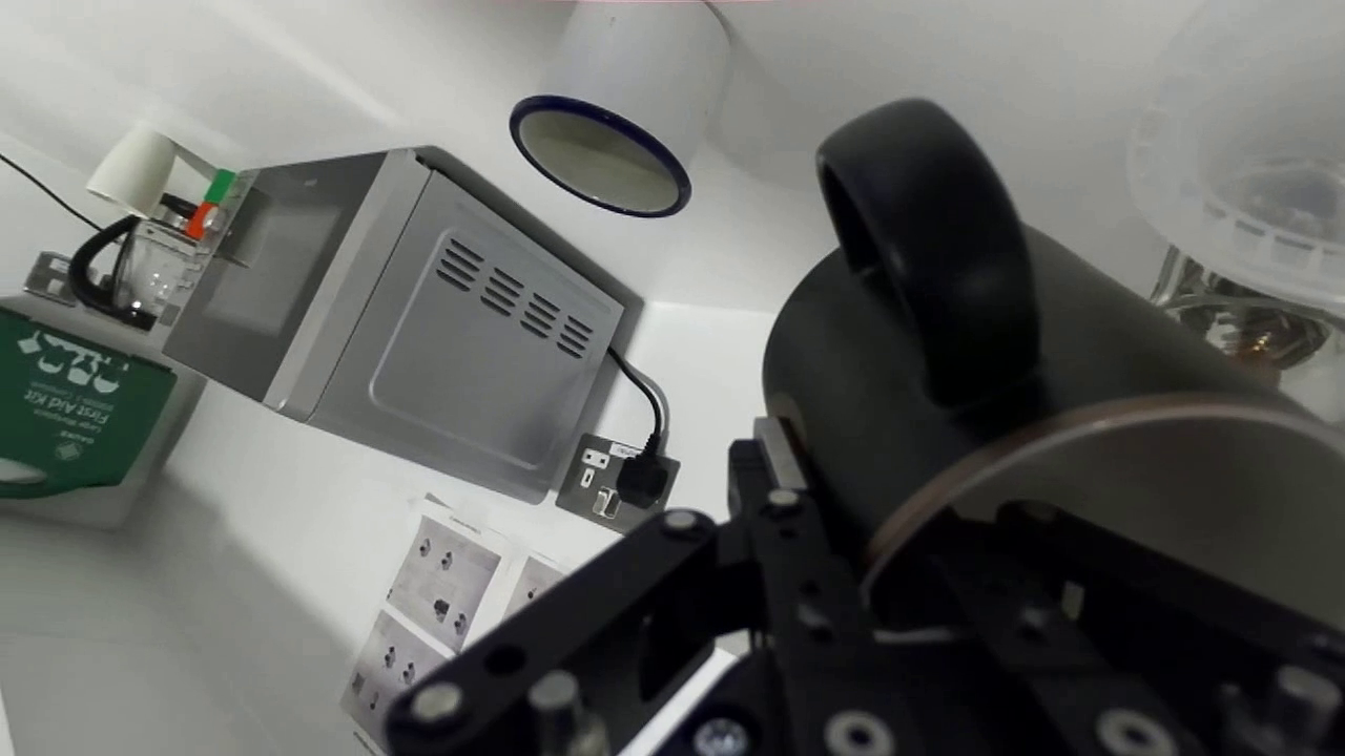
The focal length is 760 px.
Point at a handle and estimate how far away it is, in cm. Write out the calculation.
Location: (912, 190)
Opposite edges: (869, 113), (1006, 385)
Apparent size = √((1006 - 869)² + (385 - 113)²) = 305 px
Physical size ≈ 5.1 cm
Depth = focal length · physical size / apparent size = 760 · 5.1 / 305 = 12.7 cm
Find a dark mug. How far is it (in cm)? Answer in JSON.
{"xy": [983, 381], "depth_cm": 12.2}
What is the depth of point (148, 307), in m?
1.049
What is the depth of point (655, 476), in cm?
66.4
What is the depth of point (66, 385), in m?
1.116
